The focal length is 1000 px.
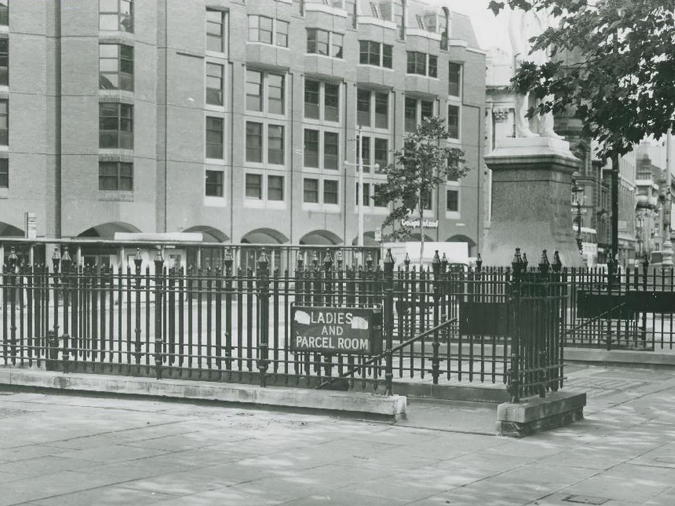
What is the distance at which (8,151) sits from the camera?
51.9m

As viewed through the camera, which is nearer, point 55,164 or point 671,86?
point 671,86

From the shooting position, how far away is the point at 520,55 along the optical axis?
67.1 feet

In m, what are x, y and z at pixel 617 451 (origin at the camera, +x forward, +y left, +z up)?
(9.40, -2.63, -1.87)

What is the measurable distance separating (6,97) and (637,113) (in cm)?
4535

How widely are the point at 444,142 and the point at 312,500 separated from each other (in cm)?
6865

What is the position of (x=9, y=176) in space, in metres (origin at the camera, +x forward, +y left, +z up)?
(52.01, 17.00, 3.94)

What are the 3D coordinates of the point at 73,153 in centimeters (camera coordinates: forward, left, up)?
(5295, 1390, 524)

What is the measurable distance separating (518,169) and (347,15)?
5050 cm

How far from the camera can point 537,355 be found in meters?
10.7

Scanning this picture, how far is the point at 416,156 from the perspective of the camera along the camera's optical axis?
56012mm

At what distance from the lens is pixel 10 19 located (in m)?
52.0

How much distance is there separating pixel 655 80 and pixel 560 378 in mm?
3622

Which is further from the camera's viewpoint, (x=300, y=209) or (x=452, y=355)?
(x=300, y=209)

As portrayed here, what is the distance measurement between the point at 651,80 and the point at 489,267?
6.17 m

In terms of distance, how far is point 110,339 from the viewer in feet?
42.3

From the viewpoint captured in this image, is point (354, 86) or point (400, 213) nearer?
point (400, 213)

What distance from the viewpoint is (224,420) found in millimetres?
10974

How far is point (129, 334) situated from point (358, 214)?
55.7 m

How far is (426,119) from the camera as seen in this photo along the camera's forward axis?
185 ft

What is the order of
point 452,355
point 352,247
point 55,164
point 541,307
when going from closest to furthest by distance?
point 541,307
point 452,355
point 352,247
point 55,164

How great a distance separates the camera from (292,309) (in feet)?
37.4

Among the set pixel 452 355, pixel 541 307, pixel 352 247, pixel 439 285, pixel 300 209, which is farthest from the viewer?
pixel 300 209
